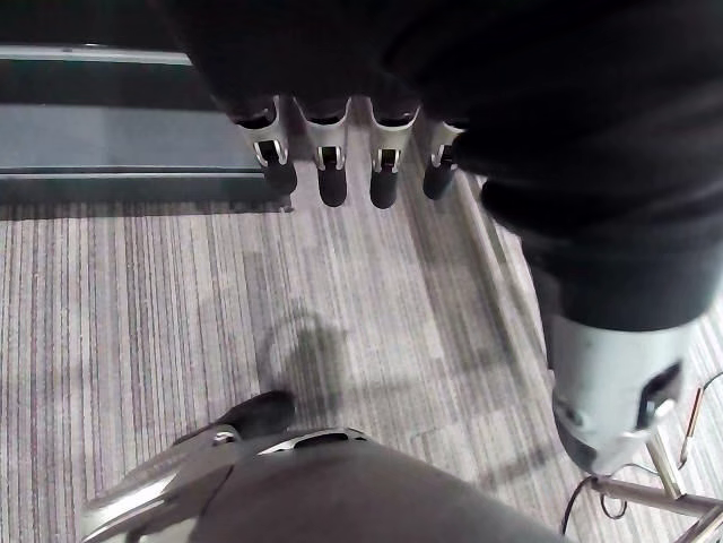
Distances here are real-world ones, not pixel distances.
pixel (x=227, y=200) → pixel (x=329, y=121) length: 51.4 centimeters
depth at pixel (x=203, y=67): 7.7 centimeters
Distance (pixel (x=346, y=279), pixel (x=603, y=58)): 61.8 centimeters
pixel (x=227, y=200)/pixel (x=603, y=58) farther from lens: pixel (x=227, y=200)
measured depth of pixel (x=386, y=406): 61.9 centimeters
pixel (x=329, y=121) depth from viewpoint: 13.1 centimeters
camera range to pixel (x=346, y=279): 65.8 centimeters
